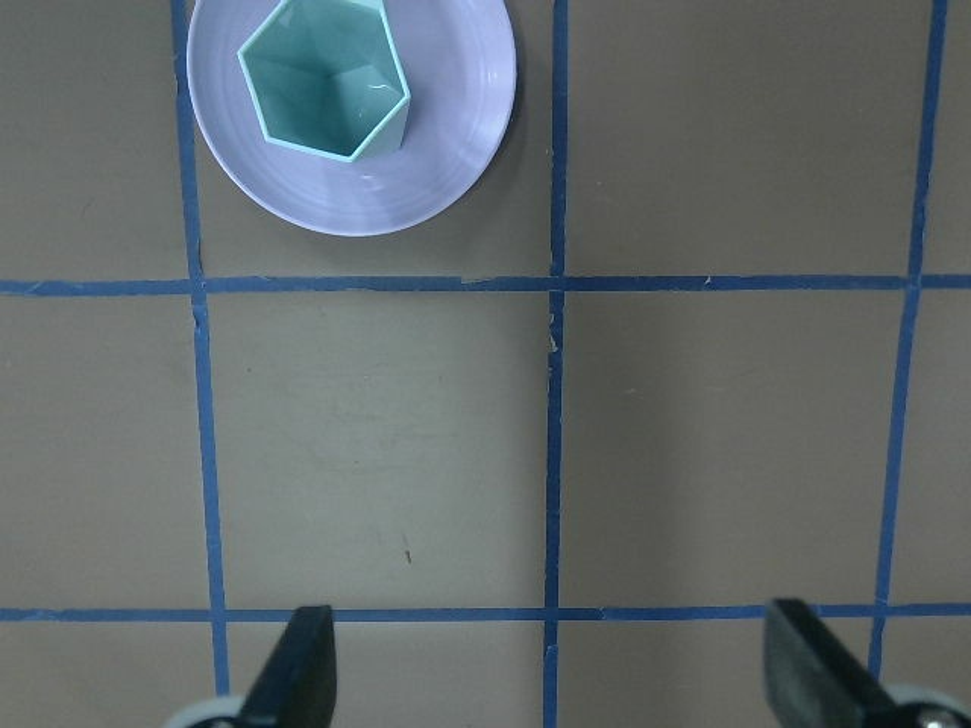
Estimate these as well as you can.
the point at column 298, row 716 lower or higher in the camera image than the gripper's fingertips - lower
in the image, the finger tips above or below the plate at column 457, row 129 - below
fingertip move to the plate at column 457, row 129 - 1.4 in to the left; 6.9 in up; 12.5 in forward
